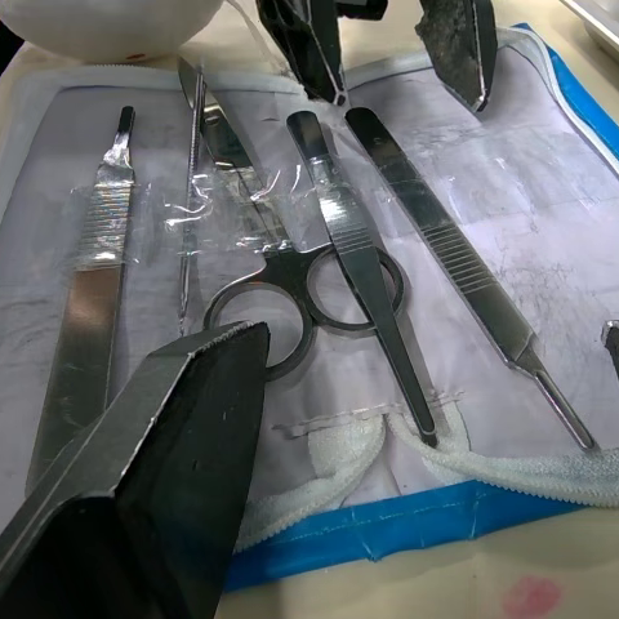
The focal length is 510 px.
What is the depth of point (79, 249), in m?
0.126
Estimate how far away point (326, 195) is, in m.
0.144
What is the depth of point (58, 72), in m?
0.170
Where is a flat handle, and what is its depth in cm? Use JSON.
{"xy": [92, 270], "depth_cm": 11.9}
